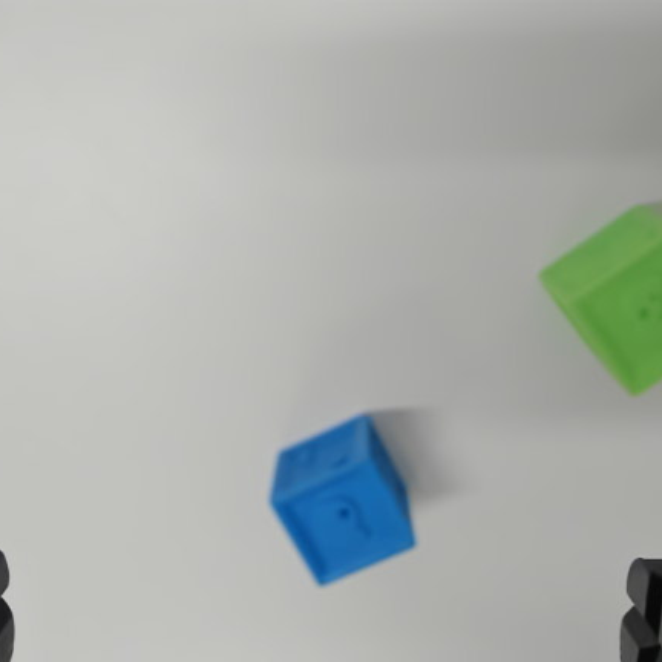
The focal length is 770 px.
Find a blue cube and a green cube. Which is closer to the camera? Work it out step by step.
Blue cube: at (340, 504), depth: about 36.4 cm
Green cube: at (644, 298), depth: about 32.8 cm
Depths: 32.8 < 36.4
Closer to the camera: green cube
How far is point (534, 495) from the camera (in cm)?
41.6
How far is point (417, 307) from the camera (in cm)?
38.4
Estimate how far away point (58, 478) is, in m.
0.422
